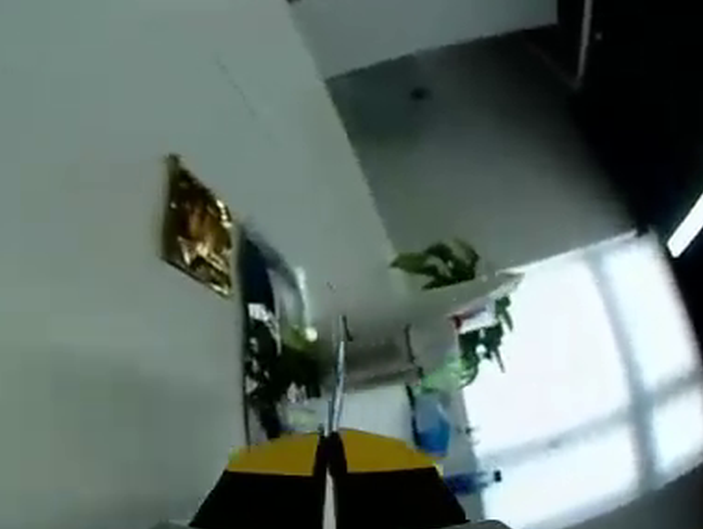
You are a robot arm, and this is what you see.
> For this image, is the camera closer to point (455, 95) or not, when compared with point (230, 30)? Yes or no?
no
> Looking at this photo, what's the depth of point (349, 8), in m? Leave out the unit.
2.3
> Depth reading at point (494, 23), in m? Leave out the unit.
2.4
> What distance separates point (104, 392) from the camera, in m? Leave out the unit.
0.1
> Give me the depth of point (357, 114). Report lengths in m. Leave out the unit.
3.3
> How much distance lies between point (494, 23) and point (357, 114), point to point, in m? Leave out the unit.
1.4
